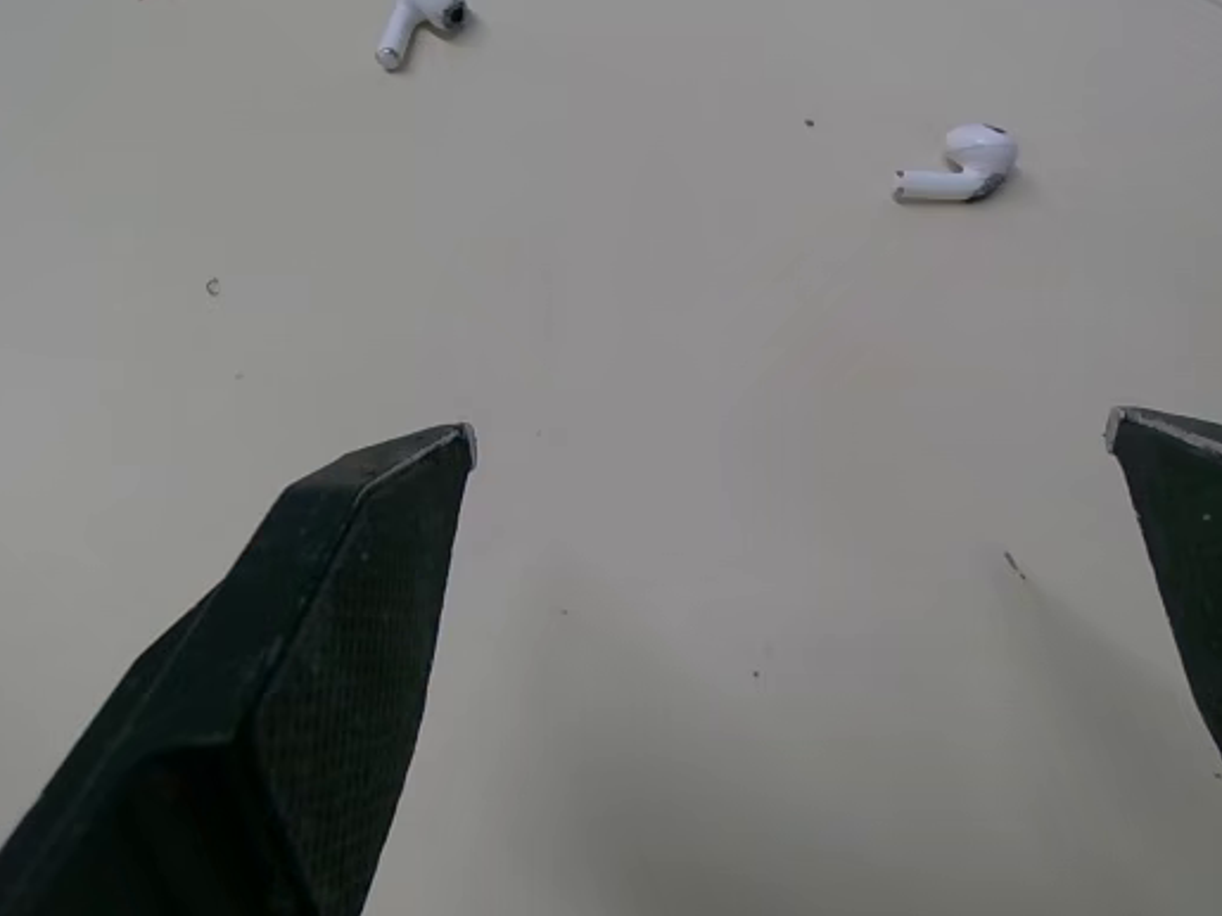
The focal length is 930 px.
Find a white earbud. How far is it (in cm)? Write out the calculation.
Position in the image: (981, 150)
Edge pixels: (956, 129), (956, 200)
Size in the image = 200 - 129 = 71 px
Real size: about 1.6 cm
Distance from the camera = focal length * real size / size in the image = 930 * 1.6 / 71 = 21.0 cm
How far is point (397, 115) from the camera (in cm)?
21.3
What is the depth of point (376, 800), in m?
0.07
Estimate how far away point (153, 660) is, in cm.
6.1
